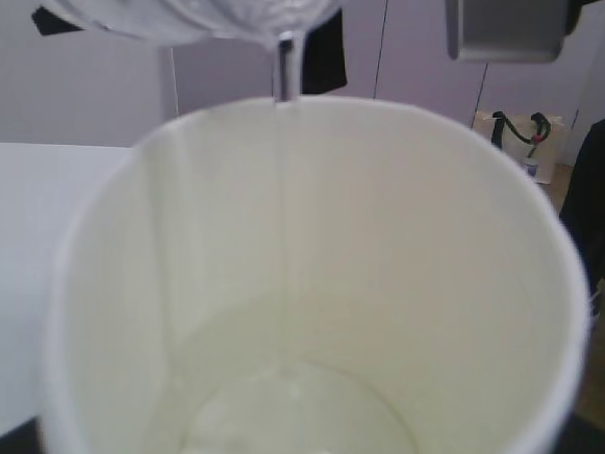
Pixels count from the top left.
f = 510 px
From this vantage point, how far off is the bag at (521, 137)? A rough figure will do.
207 cm
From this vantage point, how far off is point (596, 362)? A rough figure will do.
133 cm
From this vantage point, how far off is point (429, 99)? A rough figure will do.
197 cm
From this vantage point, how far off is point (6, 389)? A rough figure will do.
25 cm
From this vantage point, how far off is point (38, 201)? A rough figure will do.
39 cm
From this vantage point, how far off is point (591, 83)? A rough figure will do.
203 cm
